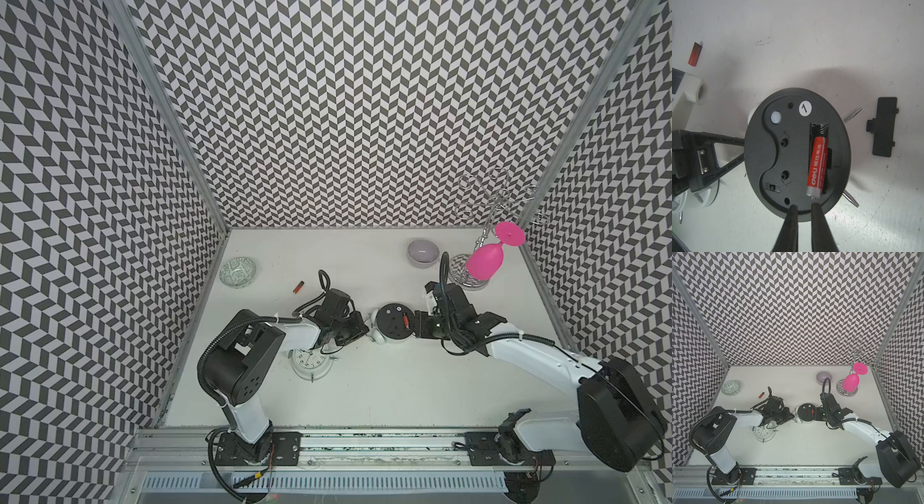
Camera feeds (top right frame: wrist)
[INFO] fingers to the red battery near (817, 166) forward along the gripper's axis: 29 mm
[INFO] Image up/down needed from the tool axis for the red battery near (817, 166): up
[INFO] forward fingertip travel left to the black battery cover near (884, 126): 68 mm
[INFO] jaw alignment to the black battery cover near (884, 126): 91 mm to the right, then 28 mm up
